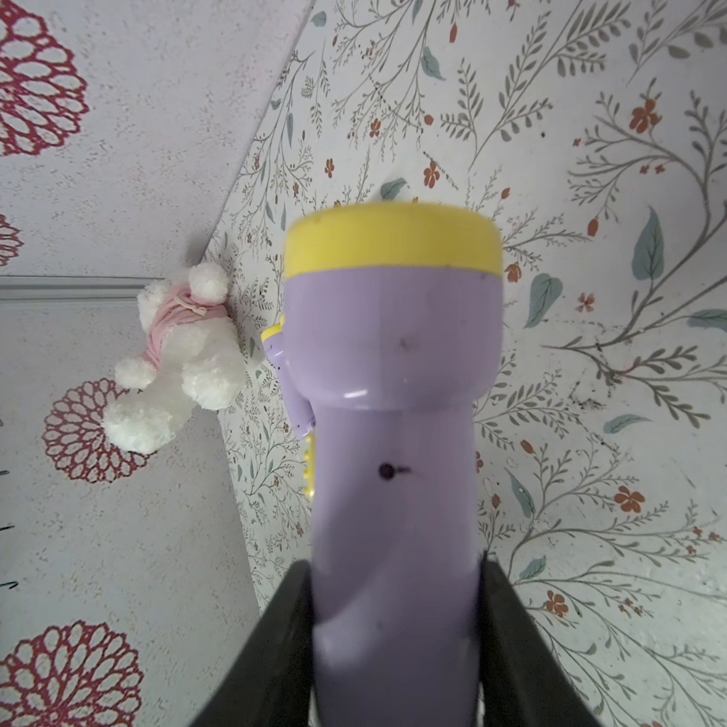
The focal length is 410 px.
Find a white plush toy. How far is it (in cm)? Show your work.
Location: (191, 367)
Edge pixels: (156, 449), (214, 263)
Apparent size = sqrt((214 - 156)**2 + (449 - 263)**2) = 195 px
Actual size ~ 24.7 cm
Distance = focal length * actual size / apparent size = 410 * 24.7 / 195 = 51.9 cm
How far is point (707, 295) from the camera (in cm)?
18.6
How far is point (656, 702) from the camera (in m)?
0.221
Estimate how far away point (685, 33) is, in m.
0.183
